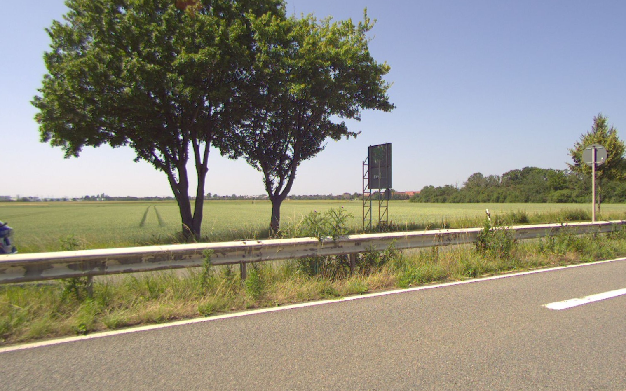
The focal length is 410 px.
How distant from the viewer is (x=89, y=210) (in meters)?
64.5

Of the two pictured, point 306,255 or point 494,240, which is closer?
point 306,255

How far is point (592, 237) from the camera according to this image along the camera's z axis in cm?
979

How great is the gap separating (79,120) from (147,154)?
13.1 ft

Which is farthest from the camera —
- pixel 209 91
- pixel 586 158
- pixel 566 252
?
pixel 209 91

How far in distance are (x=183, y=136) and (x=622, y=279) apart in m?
17.2

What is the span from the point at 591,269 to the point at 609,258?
192 cm

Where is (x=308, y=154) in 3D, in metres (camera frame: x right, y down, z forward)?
(-0.27, -2.10, 21.68)

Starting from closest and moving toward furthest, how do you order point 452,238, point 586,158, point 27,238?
point 27,238 < point 452,238 < point 586,158

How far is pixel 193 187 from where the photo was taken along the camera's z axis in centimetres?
2050

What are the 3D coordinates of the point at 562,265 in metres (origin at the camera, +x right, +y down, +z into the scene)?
(5.07, 1.36, 8.15)

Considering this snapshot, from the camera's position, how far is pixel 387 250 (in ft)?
23.9

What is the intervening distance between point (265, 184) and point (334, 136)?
6.88 m

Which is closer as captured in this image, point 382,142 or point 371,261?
point 371,261

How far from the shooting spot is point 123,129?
725 inches

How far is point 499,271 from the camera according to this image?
7.46 m

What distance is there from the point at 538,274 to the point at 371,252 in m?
3.00

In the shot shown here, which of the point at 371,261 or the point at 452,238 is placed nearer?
the point at 371,261

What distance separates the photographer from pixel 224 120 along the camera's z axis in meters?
19.0

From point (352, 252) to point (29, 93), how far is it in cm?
1465

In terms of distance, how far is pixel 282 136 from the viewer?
860 inches

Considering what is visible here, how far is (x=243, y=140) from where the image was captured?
73.8 ft

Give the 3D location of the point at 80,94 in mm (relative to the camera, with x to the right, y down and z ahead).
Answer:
(-9463, -3989, 16760)
